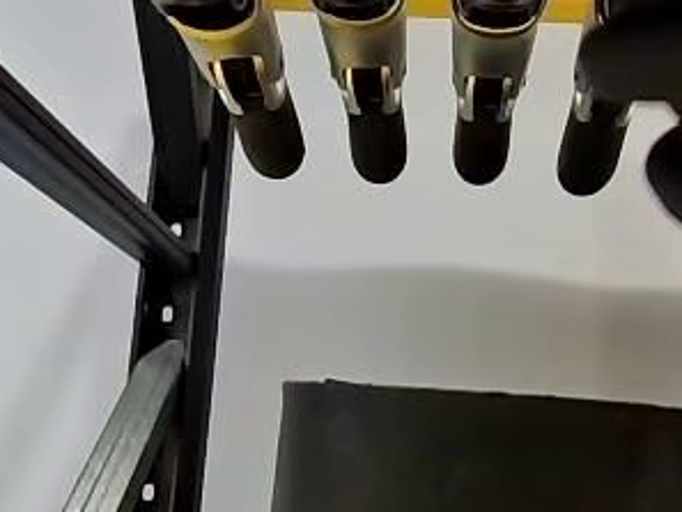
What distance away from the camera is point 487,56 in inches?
7.03

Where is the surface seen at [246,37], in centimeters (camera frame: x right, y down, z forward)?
(-1.7, -4.0, 14.6)

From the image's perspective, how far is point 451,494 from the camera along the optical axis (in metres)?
0.097

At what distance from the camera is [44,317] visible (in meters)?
0.755

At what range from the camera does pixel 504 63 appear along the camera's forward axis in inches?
7.11

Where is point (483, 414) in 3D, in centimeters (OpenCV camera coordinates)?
(2.0, 2.2, 9.6)

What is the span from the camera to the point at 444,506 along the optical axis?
9.7 cm

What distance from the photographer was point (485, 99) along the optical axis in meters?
0.195

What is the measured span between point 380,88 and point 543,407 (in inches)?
4.81

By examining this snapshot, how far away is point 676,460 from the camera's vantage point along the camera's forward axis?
80mm

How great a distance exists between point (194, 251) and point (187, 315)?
4.4 centimetres

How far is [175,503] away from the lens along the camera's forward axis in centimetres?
45.4

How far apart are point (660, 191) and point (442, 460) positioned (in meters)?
0.049

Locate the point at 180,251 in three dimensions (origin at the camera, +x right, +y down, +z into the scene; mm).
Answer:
(-102, -1, 481)

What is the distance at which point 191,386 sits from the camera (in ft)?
1.541
